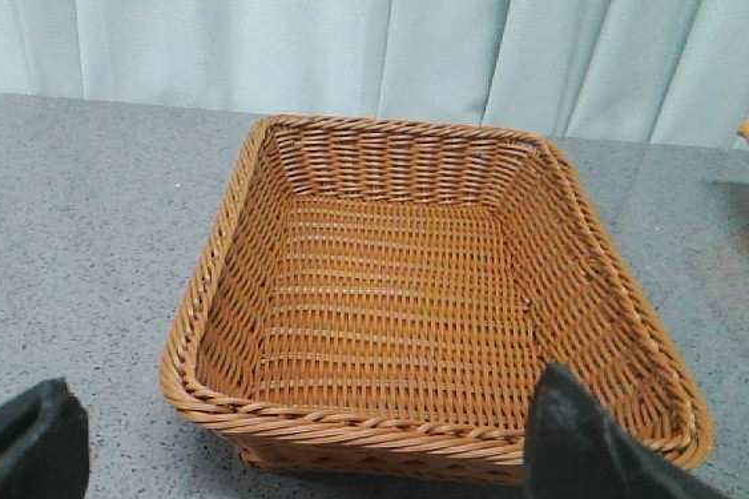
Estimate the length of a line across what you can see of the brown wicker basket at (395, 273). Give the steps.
Physical span ≈ 24.2 cm
Edges: (190, 287), (654, 315)
Span in the image = √((654 − 190)² + (315 − 287)²) = 465 px
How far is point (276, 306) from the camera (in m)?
0.414
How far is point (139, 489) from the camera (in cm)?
31.1
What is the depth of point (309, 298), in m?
0.426
